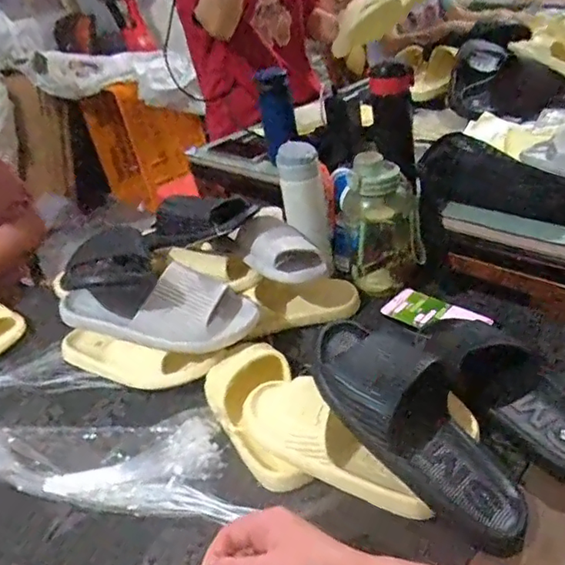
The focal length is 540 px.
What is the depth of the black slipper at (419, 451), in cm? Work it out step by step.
Edges: (323, 328), (520, 551)
Real size across the view ~ 30.4 cm
Size in pixels = sqrt((520 - 323)**2 + (551 - 328)**2) = 298 px
Distance from the camera = focal length * real size / size in pixels = 540 * 30.4 / 298 = 55.1 cm
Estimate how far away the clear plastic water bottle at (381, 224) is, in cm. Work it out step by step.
Edges: (372, 151), (388, 295)
Real size across the view ~ 22.6 cm
Size in pixels = sqrt((388 - 372)**2 + (295 - 151)**2) = 145 px
Distance from the camera = focal length * real size / size in pixels = 540 * 22.6 / 145 = 84.2 cm
